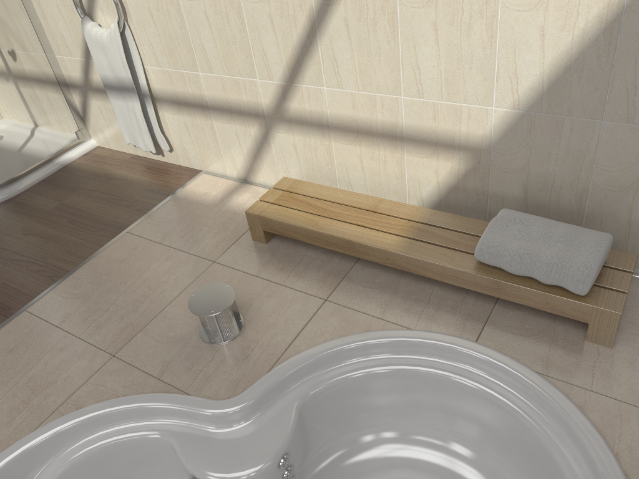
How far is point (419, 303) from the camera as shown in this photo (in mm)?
1772

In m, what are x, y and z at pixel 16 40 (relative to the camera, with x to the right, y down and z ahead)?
(-1.41, -0.93, 2.58)

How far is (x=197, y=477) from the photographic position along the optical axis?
148cm

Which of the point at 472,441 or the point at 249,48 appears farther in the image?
the point at 249,48

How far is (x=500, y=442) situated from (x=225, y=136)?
1.62 m

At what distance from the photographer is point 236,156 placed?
246 cm

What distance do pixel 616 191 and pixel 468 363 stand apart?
26.2 inches

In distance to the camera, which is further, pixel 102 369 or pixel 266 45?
pixel 266 45

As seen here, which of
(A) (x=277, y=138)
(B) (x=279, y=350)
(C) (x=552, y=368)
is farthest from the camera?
(A) (x=277, y=138)

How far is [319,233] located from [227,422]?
699mm

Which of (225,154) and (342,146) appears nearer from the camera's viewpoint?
(342,146)

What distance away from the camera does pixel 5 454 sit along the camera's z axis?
1.51 m

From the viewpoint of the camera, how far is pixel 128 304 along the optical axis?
6.44ft

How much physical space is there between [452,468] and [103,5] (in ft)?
7.38

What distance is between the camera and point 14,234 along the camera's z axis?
7.99 ft

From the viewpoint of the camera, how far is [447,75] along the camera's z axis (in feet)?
5.56

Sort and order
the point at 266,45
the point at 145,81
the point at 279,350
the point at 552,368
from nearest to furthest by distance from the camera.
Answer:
the point at 552,368
the point at 279,350
the point at 266,45
the point at 145,81

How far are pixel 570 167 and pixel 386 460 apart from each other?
108cm

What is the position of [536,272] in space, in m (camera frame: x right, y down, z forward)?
(0.61, 0.09, 1.54)

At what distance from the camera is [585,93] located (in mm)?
1511

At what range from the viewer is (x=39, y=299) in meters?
2.05

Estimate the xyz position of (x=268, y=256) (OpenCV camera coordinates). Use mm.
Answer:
(-190, 64, 2068)

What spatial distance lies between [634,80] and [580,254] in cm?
47
